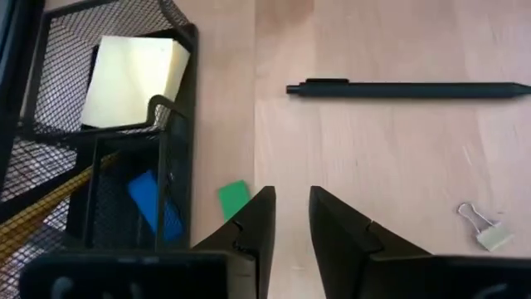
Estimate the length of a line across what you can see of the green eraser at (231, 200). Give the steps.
Physical size ≈ 2.2 cm
Edges: (221, 204), (249, 195)
Size in the image = sqrt((249 - 221)^2 + (204 - 195)^2) = 29 px
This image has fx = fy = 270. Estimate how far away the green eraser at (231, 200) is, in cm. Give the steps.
Depth = focal length * physical size / size in the image = 270 * 2.2 / 29 = 20.5 cm
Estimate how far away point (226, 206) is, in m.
0.190
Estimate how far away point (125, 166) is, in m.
0.203
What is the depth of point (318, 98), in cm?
19.3
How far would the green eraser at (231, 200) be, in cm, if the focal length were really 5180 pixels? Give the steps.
Depth = focal length * physical size / size in the image = 5180 * 2.2 / 29 = 393.0 cm
